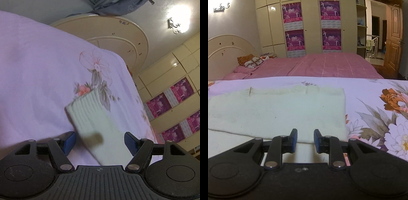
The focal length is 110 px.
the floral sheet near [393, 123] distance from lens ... 19.8 cm.
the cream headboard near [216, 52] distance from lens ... 108.9 cm.
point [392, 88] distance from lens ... 30.5 cm.
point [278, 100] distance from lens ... 28.3 cm.
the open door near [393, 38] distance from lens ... 203.3 cm.
